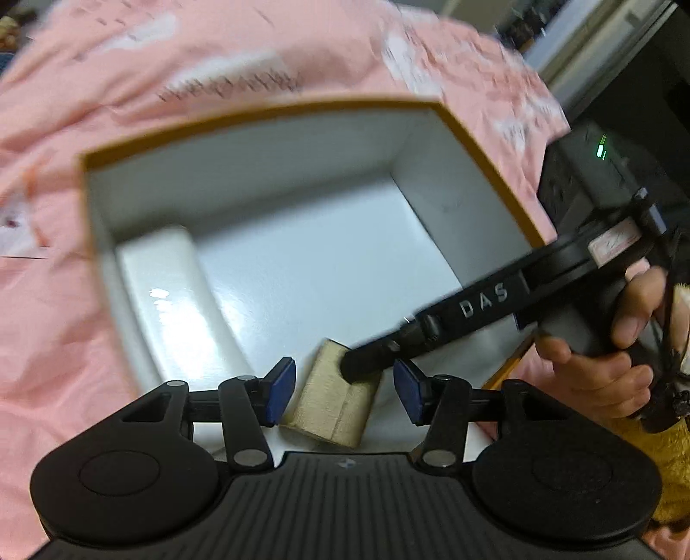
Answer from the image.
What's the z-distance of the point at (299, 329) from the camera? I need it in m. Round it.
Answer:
0.26 m
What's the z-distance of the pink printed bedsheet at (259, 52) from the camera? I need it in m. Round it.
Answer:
0.30 m
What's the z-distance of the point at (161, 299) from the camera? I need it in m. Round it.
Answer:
0.20 m
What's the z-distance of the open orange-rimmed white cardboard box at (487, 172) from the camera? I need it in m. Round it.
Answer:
0.26 m
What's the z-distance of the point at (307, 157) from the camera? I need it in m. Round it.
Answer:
0.26 m
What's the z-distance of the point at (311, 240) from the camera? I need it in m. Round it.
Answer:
0.29 m
